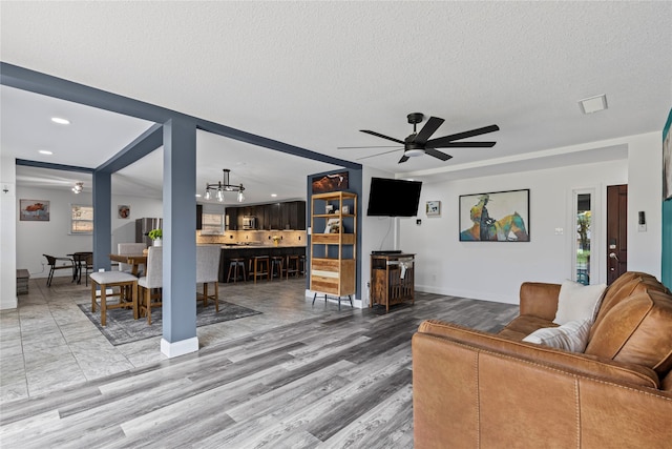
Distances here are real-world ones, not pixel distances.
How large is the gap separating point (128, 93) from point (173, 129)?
1.59ft

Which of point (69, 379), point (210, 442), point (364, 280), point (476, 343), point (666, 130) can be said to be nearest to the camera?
point (476, 343)

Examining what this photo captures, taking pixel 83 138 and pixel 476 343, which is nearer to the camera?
pixel 476 343

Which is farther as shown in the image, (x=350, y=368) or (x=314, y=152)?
(x=314, y=152)

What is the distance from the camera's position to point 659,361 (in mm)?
1122

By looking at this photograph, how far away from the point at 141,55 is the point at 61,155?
12.9ft

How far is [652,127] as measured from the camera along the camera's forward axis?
11.5 feet

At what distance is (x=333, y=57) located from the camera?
219cm

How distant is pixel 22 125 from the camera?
362 centimetres

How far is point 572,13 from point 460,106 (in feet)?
4.21

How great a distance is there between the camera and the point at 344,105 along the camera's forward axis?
3.02 m

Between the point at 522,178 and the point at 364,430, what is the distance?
512 centimetres

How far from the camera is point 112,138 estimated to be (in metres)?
4.07

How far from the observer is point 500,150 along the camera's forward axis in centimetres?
453

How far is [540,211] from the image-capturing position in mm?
5414

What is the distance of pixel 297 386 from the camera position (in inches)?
99.2

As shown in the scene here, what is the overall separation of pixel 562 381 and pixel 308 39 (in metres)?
2.08

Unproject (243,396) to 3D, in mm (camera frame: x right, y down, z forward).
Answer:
(-668, 1238, 2357)

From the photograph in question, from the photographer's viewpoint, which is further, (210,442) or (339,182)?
(339,182)

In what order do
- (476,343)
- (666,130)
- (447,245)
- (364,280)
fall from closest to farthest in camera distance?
1. (476,343)
2. (666,130)
3. (364,280)
4. (447,245)

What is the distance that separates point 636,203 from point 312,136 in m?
3.76

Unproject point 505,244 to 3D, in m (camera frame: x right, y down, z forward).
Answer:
(2.97, 0.35, 5.74)

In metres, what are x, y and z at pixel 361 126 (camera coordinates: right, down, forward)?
(0.28, -1.07, 3.60)
